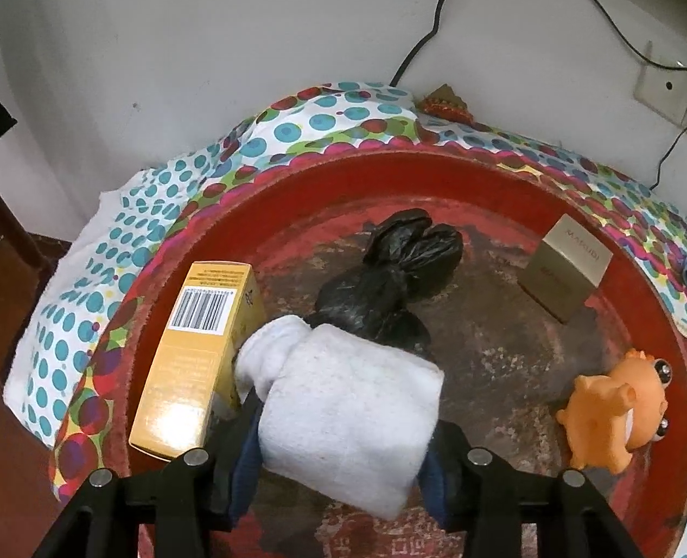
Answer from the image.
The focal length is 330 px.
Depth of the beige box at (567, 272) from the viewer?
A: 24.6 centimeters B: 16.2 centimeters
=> B: 16.2 centimeters
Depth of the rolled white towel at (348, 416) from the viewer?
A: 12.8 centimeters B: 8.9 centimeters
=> B: 8.9 centimeters
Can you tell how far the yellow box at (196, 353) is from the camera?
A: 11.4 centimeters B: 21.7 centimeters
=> A: 11.4 centimeters
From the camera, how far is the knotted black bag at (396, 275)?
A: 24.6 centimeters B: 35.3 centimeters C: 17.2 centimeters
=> C: 17.2 centimeters
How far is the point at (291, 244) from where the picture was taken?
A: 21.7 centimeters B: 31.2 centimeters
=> A: 21.7 centimeters
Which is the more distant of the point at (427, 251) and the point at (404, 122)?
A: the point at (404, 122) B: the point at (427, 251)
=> A: the point at (404, 122)
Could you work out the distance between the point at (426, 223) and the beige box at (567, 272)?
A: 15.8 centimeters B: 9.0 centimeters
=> B: 9.0 centimeters
